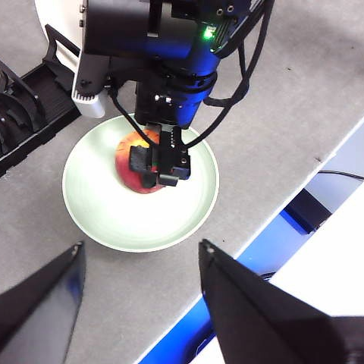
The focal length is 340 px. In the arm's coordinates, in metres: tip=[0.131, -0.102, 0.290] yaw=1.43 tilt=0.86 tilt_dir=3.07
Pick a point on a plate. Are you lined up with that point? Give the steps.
Plate: pixel (123, 220)
Spot straight below the gripper: (166, 338)
Error right in the image ~ -0.049 m
Error up in the image ~ 0.137 m
Image right, in the arm's axes = (cos(yaw), sin(yaw)) = (cos(1.43), sin(1.43)) = (0.140, 0.990)
Image up, in the arm's axes = (-sin(yaw), cos(yaw)) = (-0.990, 0.140)
Move = error right * image right + error up * image up = -0.049 * (0.140, 0.990) + 0.137 * (-0.990, 0.140) = (-0.142, -0.029) m
Goal = tip + move = (0.131, -0.102) + (-0.142, -0.029) = (-0.011, -0.131) m
Distance to move = sqrt((-0.142)**2 + (-0.029)**2) = 0.145 m
Lined up (within 0.02 m)? 0.145 >= 0.02, so no
